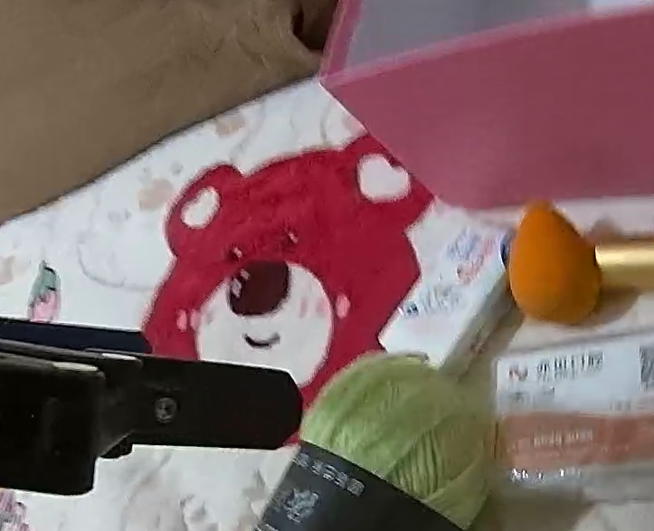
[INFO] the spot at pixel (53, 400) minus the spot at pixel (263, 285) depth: -307 millimeters
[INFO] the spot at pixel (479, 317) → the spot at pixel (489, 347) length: 14 millimeters
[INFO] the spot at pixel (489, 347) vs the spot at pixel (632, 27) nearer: the spot at pixel (632, 27)
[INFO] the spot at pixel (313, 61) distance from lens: 467 millimeters
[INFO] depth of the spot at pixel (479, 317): 301 millimeters
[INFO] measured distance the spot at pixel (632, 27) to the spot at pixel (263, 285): 276 millimeters
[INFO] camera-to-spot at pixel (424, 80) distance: 256 millimeters
